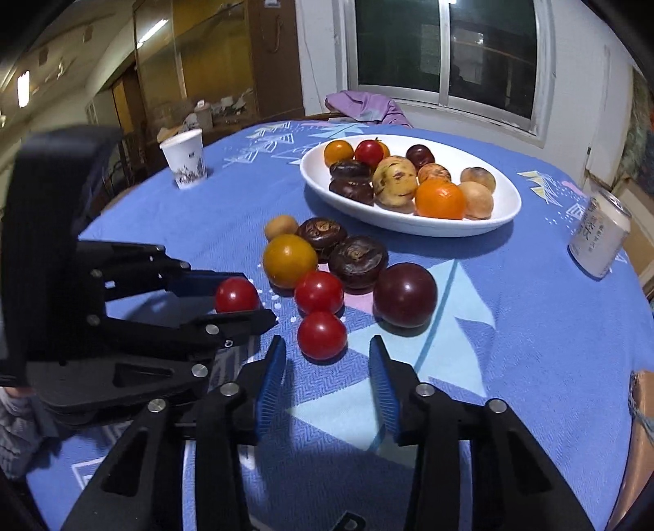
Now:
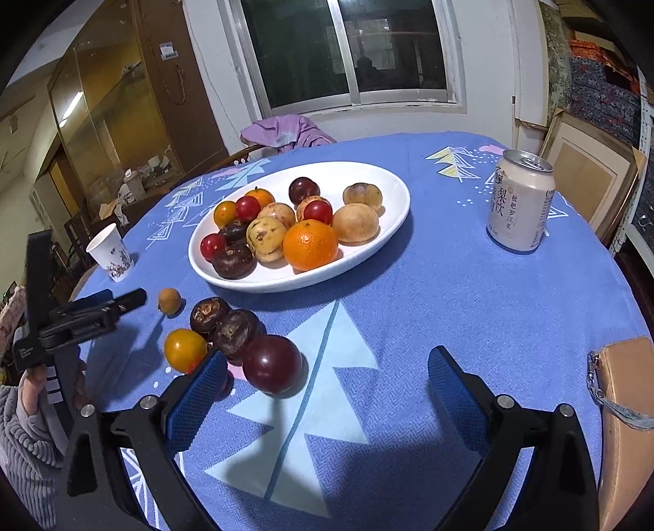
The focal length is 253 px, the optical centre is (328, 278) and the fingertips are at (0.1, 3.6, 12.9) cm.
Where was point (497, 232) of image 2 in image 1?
[579, 252]
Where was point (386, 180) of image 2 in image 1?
[497, 175]
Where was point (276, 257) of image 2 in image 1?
[403, 202]
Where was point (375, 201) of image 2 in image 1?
[491, 189]
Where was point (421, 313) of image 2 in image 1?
[526, 294]
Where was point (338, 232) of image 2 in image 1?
[461, 201]
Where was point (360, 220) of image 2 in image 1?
[484, 198]
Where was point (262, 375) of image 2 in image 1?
[403, 301]
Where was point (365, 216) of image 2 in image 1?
[487, 196]
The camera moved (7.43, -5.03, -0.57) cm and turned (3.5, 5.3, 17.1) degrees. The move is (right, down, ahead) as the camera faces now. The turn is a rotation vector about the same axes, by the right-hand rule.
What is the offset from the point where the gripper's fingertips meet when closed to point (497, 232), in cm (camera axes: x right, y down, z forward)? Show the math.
Match in image 1: (579, 252)
Lens distortion: too large to triangulate
Depth ≈ 20.7 cm
Right of the camera ≈ 16.8 cm
Down from the camera ≈ -4.6 cm
Offset = (right, down, depth) − fingertips = (16.8, -4.6, 20.7) − (0.1, 3.6, 12.9) = (16.7, -8.2, 7.8) cm
If I closed now, would that point be between the fingertips? no
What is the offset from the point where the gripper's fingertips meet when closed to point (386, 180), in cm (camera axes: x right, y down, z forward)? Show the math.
Match in image 1: (497, 175)
Lens distortion: too large to triangulate
Depth ≈ 28.9 cm
Right of the camera ≈ 7.1 cm
Down from the camera ≈ -12.2 cm
Offset = (right, down, depth) − fingertips = (7.1, -12.2, 28.9) − (0.1, 3.6, 12.9) = (7.0, -15.8, 16.0) cm
If I closed now, would that point be between the fingertips? no
